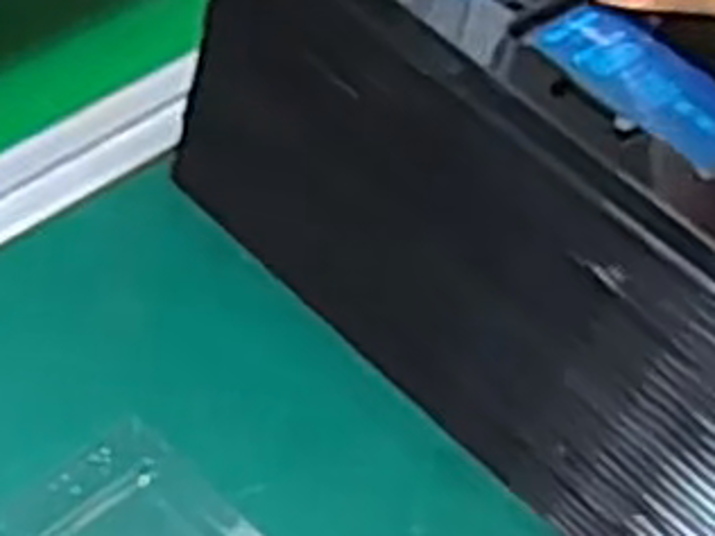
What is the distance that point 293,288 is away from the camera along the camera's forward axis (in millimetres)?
656

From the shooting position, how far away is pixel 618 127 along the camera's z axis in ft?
1.806

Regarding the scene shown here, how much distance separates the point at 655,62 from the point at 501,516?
6.96 inches

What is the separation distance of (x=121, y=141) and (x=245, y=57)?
0.083 m

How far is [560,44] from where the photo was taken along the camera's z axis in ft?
1.893

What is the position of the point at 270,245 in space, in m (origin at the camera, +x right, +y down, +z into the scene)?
(-0.037, -0.010, 0.659)

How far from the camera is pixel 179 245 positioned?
653 mm

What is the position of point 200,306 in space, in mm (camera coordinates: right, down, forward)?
(-65, 16, 639)

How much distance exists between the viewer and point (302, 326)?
0.644m

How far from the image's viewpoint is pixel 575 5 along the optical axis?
591 millimetres

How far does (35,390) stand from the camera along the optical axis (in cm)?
59.3

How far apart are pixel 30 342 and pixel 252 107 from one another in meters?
0.132

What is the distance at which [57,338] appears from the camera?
61.2cm

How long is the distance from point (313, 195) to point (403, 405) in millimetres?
92

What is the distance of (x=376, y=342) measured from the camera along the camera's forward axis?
64.8 centimetres

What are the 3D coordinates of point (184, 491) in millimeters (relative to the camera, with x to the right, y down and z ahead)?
(-65, 84, 580)
